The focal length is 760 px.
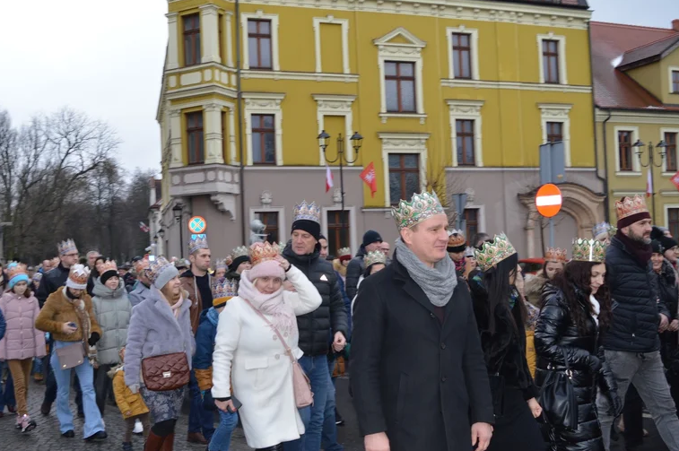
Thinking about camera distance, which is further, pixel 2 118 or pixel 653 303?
pixel 2 118

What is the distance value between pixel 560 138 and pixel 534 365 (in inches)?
1206

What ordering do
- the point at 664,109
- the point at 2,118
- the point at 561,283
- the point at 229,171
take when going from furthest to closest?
1. the point at 2,118
2. the point at 664,109
3. the point at 229,171
4. the point at 561,283

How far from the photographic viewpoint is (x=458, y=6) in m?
34.3

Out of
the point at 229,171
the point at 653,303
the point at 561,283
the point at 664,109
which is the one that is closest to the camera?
the point at 561,283

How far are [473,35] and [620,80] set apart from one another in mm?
9772

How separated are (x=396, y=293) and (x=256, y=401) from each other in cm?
189

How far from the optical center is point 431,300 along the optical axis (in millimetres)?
3954

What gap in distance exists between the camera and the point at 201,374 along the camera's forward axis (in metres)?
8.22

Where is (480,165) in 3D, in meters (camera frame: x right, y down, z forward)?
(6.26, -2.67, 34.66)

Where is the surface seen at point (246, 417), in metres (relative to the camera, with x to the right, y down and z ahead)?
(-0.68, 1.40, 5.44)

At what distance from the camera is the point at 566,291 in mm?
5213

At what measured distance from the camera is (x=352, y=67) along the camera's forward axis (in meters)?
32.4

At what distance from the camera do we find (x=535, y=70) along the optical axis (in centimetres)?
3589

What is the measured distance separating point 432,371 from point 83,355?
6126 millimetres

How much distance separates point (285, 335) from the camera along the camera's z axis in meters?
5.57

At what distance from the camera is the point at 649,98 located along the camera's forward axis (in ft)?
129

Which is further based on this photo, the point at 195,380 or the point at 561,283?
the point at 195,380

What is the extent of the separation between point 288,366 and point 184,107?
25456 millimetres

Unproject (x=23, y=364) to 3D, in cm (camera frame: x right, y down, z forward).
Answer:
(-423, 186, 980)

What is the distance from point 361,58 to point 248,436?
28.4 m

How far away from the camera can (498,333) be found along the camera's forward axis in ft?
15.1
